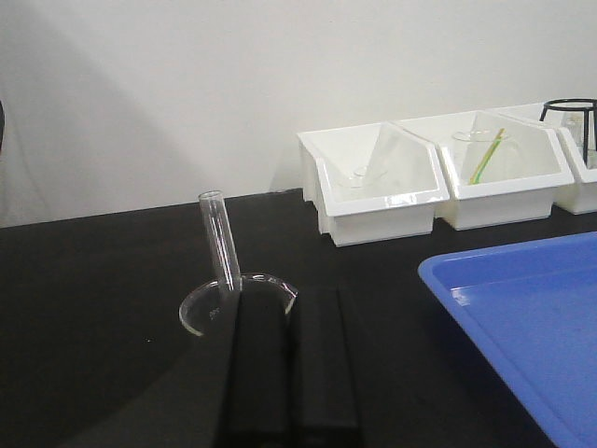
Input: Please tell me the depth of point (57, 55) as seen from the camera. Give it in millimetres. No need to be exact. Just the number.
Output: 720
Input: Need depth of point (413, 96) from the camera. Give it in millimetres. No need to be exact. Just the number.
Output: 808
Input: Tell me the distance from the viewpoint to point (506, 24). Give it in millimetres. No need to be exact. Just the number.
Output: 788
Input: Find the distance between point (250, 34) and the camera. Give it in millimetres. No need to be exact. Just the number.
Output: 743
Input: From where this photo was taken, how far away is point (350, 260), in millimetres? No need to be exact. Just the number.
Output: 552
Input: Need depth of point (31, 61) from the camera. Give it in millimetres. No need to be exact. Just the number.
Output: 718
